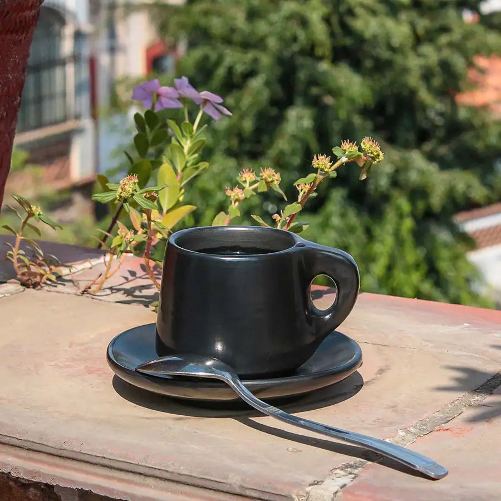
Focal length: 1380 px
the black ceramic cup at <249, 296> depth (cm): 71.3
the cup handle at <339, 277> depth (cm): 73.5
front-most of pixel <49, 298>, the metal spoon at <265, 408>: metal spoon at <265, 408>
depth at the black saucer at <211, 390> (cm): 69.7
